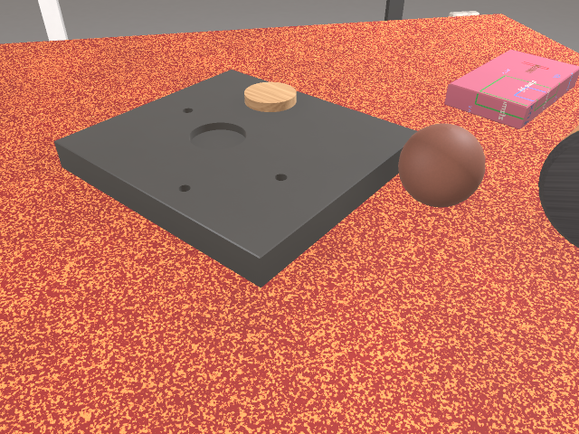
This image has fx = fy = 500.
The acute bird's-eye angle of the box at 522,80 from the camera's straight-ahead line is 43°.
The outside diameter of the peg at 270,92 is 3.4 cm.
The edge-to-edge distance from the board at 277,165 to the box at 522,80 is 7.9 cm.
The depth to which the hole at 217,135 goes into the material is 0.5 cm.
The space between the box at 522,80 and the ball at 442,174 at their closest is 9.1 cm.
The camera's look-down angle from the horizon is 37°.
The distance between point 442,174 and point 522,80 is 17.6 cm.
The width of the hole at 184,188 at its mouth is 0.6 cm.
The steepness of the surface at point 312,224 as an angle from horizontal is 89°.
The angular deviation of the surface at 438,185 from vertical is 2°.
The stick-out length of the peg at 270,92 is 0.6 cm.
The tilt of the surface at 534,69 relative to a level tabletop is 0°.
